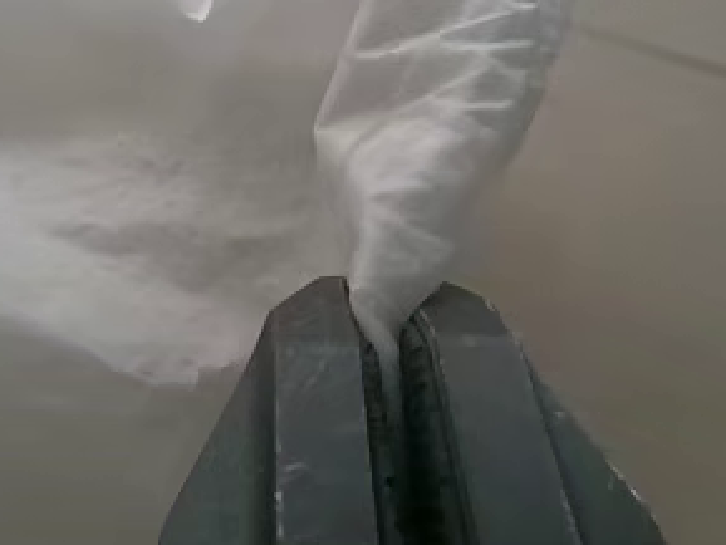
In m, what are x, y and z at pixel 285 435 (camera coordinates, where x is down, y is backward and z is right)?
(0.011, -0.068, -0.005)

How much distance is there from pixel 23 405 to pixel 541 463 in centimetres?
4.6

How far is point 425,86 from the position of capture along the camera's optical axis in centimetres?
10.5

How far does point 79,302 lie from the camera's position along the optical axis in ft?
0.32

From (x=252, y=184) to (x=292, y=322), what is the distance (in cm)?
4.1

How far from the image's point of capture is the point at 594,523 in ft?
0.22

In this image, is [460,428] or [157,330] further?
[157,330]

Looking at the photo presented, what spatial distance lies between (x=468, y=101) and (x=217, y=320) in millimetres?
34

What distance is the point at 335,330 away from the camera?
0.268 ft

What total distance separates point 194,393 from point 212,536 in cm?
3.1

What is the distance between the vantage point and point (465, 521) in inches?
2.53

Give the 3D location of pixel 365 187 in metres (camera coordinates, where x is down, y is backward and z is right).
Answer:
(-0.008, -0.097, 0.000)

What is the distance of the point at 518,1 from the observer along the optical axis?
107 millimetres

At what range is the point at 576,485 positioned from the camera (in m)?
0.07

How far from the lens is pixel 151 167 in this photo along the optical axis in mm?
121

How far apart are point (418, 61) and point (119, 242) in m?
0.04

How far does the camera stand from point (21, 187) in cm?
11.4

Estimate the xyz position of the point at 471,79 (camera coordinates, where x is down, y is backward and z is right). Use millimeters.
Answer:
(-20, -102, 11)
